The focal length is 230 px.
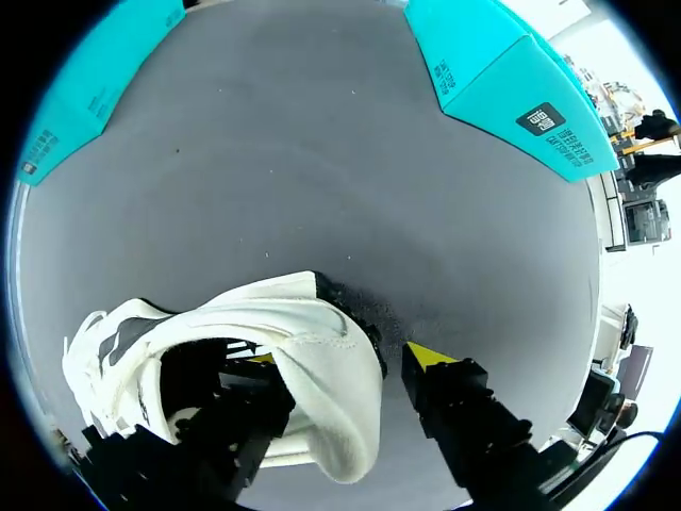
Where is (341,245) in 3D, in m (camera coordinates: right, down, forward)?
(-0.010, -0.012, 0.160)

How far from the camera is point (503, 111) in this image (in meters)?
0.16

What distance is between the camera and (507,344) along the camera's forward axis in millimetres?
203

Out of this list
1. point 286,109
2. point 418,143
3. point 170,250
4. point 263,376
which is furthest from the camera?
point 418,143

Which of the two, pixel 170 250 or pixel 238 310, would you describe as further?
pixel 170 250

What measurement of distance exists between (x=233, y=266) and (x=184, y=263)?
43 mm

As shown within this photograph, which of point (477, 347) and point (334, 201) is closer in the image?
point (334, 201)

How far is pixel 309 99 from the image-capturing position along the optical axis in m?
0.16

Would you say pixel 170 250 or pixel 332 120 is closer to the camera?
pixel 170 250

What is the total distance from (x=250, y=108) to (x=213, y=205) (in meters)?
0.09

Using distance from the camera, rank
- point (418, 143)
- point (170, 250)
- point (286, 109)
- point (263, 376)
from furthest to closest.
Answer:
point (418, 143), point (286, 109), point (170, 250), point (263, 376)

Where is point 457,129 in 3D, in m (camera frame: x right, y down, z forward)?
(0.110, -0.144, 0.193)

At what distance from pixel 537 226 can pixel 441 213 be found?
0.17 metres

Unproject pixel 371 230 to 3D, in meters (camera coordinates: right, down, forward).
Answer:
(0.012, -0.024, 0.166)

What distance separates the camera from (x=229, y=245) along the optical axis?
5.56 inches

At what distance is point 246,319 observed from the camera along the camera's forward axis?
7.7 cm

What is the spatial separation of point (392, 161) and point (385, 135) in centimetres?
2.6

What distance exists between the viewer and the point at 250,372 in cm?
6.7

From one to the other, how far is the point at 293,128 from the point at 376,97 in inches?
3.47

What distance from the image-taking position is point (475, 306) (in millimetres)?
189

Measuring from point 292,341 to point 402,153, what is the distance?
17.1cm

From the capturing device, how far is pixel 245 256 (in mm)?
144

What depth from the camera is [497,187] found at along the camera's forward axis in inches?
8.01
